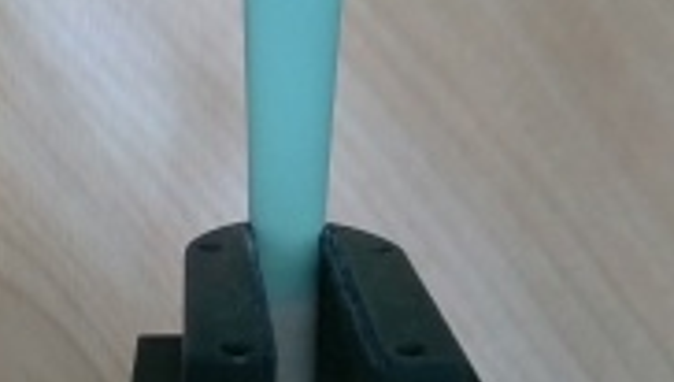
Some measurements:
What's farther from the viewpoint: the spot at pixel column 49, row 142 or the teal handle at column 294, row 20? spot at pixel column 49, row 142
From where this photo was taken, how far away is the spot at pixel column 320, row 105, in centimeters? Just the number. 8.9
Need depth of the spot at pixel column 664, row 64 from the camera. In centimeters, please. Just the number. 22.7
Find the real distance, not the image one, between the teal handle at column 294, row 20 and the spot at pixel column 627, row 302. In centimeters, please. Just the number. 15.7
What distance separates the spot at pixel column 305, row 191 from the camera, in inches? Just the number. 3.7
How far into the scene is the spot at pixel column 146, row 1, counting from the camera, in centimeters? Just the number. 20.0
